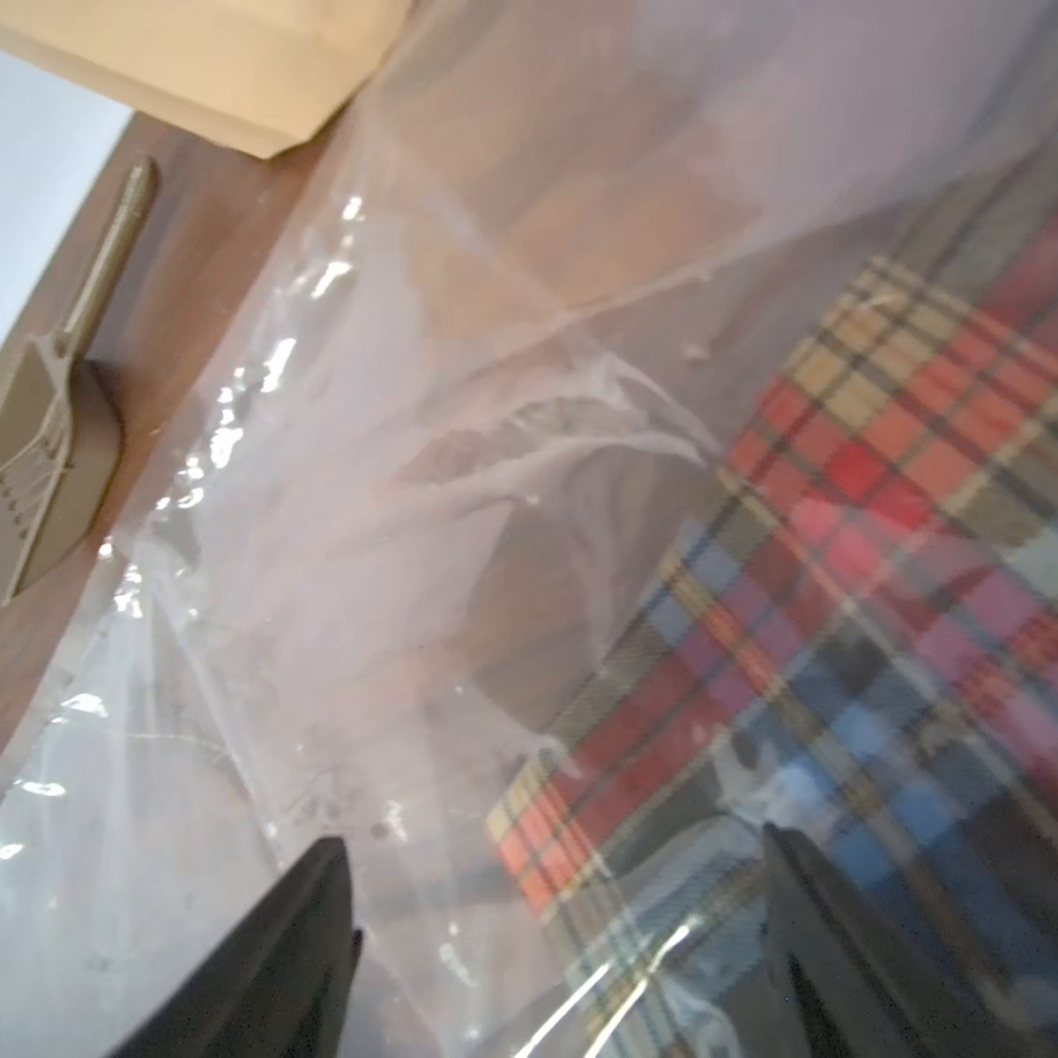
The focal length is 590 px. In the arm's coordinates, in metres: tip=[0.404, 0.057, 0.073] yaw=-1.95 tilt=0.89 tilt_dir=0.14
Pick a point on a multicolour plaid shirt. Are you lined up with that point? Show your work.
Multicolour plaid shirt: pixel (988, 644)
Where the gripper would land if lowered straight down: (614, 831)
Gap right in the image ~ 0.067 m
Gap up in the image ~ 0.033 m
Image right, in the arm's axes = (cos(yaw), sin(yaw)) = (cos(-1.95), sin(-1.95)) = (-0.370, -0.929)
Image up, in the arm's axes = (-sin(yaw), cos(yaw)) = (0.929, -0.370)
Move = gap right * image right + gap up * image up = 0.067 * (-0.370, -0.929) + 0.033 * (0.929, -0.370) = (0.006, -0.074) m
Target = tip + move = (0.404, 0.057) + (0.006, -0.074) = (0.410, -0.017) m
Length of the move = sqrt(0.006**2 + (-0.074)**2) = 0.074 m
Lined up (within 0.02 m)? 0.074 >= 0.02, so no
